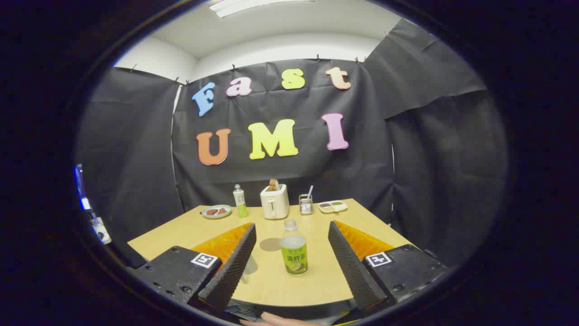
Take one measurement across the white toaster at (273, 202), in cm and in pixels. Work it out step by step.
True size ≈ 13.0 cm
Opposite edges: (262, 204), (288, 200)
Size in pixels = √((288 − 262)² + (204 − 200)²) = 26 px
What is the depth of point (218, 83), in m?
1.003
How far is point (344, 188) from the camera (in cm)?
96.9
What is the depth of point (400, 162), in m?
0.853
